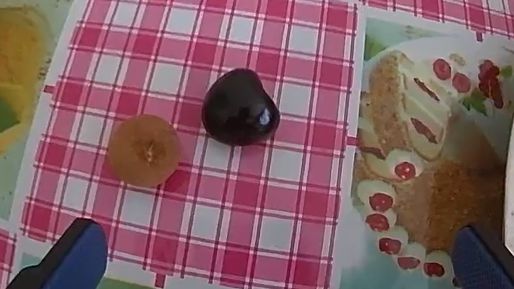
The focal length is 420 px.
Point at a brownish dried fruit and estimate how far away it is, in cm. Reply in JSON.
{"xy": [142, 149], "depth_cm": 13.4}
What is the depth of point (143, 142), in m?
0.135
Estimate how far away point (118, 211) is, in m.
0.146
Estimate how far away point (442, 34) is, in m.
0.182
